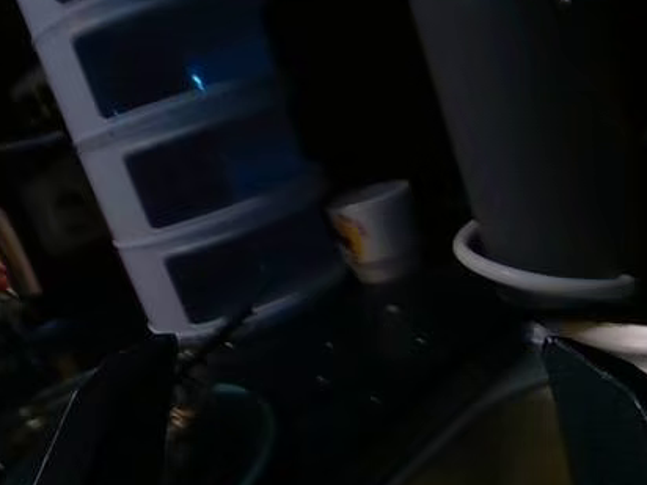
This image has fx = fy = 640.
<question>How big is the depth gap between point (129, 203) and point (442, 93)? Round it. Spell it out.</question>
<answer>Fourteen centimetres.</answer>
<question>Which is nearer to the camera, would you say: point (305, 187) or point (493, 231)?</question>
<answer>Point (493, 231).</answer>
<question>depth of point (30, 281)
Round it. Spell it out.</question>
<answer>Eighty-six centimetres.</answer>
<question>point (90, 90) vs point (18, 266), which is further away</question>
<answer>Point (18, 266).</answer>
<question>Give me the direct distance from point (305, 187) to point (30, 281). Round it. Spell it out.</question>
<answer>Forty-eight centimetres.</answer>
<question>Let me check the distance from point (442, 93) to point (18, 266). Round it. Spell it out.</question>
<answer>Sixty-seven centimetres.</answer>
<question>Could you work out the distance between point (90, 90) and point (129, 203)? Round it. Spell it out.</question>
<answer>Ten centimetres.</answer>
